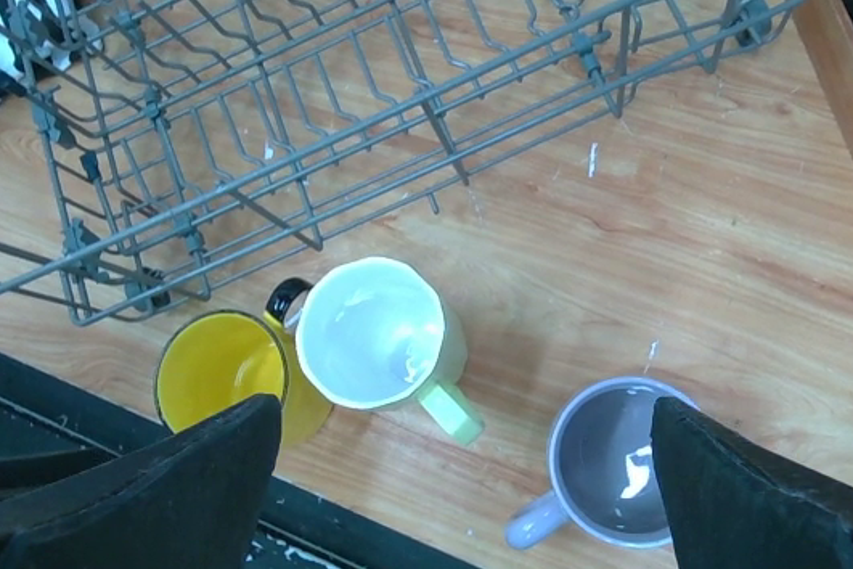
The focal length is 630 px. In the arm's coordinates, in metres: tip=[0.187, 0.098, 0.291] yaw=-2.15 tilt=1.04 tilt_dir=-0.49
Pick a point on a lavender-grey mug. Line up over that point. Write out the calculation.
Lavender-grey mug: pixel (599, 442)
Going straight down, the gripper lands at: (541, 428)
Gap right in the picture ≈ 0.039 m
Gap up in the picture ≈ -0.010 m
Picture right, in the arm's axes = (cos(yaw), sin(yaw)) = (cos(-2.15), sin(-2.15)) = (-0.547, -0.837)
Picture up, in the arm's axes = (-sin(yaw), cos(yaw)) = (0.837, -0.547)
Move = gap right × picture right + gap up × picture up = 0.039 × (-0.547, -0.837) + (-0.010) × (0.837, -0.547) = (-0.030, -0.027) m
New position = tip + move = (0.187, 0.098) + (-0.030, -0.027) = (0.157, 0.071) m
Length of the move = √((-0.030)² + (-0.027)²) = 0.040 m
Lined up before the move (within 0.02 m)? 0.040 ≥ 0.02, so no
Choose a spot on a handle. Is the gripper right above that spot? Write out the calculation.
Handle: pixel (538, 518)
Going straight down, the gripper lands at: (541, 428)
Gap right in the picture ≈ 0.003 m
Gap up in the picture ≈ -0.051 m
Picture right, in the arm's axes = (cos(yaw), sin(yaw)) = (cos(-2.15), sin(-2.15)) = (-0.547, -0.837)
Picture up, in the arm's axes = (-sin(yaw), cos(yaw)) = (0.837, -0.547)
Move = gap right × picture right + gap up × picture up = 0.003 × (-0.547, -0.837) + (-0.051) × (0.837, -0.547) = (-0.044, 0.025) m
New position = tip + move = (0.187, 0.098) + (-0.044, 0.025) = (0.143, 0.123) m
Length of the move = √((-0.044)² + 0.025²) = 0.051 m
Lined up (within 0.02 m)? 0.051 ≥ 0.02, so no
